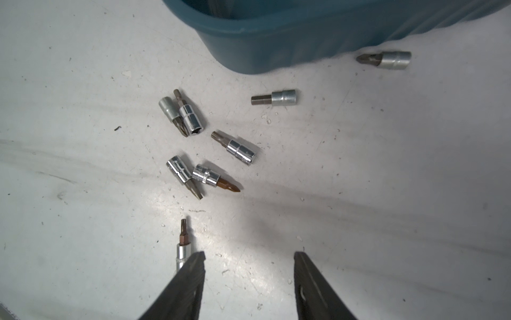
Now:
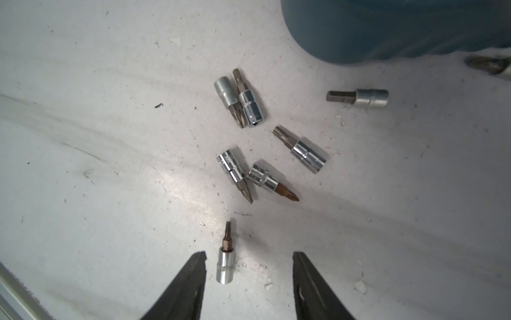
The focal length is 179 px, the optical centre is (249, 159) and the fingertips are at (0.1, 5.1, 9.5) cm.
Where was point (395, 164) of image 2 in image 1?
[315, 149]
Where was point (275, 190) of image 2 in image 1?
[216, 184]
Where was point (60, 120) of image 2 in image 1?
[35, 152]
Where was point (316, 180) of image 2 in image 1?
[253, 172]
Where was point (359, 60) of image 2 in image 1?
[268, 69]
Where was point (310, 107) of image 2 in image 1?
[240, 111]
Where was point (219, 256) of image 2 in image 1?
[177, 251]
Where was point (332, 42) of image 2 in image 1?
[244, 59]
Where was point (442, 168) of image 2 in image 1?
[353, 146]
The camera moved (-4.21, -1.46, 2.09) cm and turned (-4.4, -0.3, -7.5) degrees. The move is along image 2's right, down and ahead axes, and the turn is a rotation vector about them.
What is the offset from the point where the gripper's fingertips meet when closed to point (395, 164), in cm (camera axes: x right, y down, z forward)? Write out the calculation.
In image 1: (315, 149)
Lens distortion: small
With the camera's turn undone = (315, 149) rotated by (4.4, 0.3, 7.5) degrees = (318, 144)
Disparity in x = 318 - 395 = -77 px
Pixels from centre = 318 - 249 = 69 px
Depth = (focal length × move right - pixels from centre × move ahead) / disparity = (179 × (-4.21) - 69 × 2.09) / (-77) = (-753.59 - 144.21) / (-77) = -897.8 / (-77) = 11.7 cm
Right of the camera = (x - centre x) × depth / focal length = (395 - 249) × 11.7 / 179 = 9.5 cm
Down from the camera = (y - centre y) × depth / focal length = (164 - 159) × 11.7 / 179 = 0.3 cm
Offset = (right, down, depth) - fingertips = (9.5, 0.3, 11.7) - (0.1, 5.1, 9.5) = (9.4, -4.8, 2.2) cm
Between the fingers? no
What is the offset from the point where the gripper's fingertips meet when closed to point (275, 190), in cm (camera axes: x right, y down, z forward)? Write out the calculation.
In image 1: (216, 184)
Lens distortion: small
With the camera's turn undone = (216, 184) rotated by (4.4, 0.3, 7.5) degrees = (215, 166)
Disparity in x = 215 - 275 = -60 px
Pixels from centre = 215 - 249 = -34 px
Depth = (focal length × move right - pixels from centre × move ahead) / disparity = (179 × (-4.21) - (-34) × 2.09) / (-60) = (-753.59 - (-71.06)) / (-60) = -682.53 / (-60) = 11.4 cm
Right of the camera ≈ 1.6 cm
Down from the camera ≈ 1.8 cm
Offset = (right, down, depth) - fingertips = (1.6, 1.8, 11.4) - (0.1, 5.1, 9.5) = (1.5, -3.3, 1.9) cm
Between the fingers? no
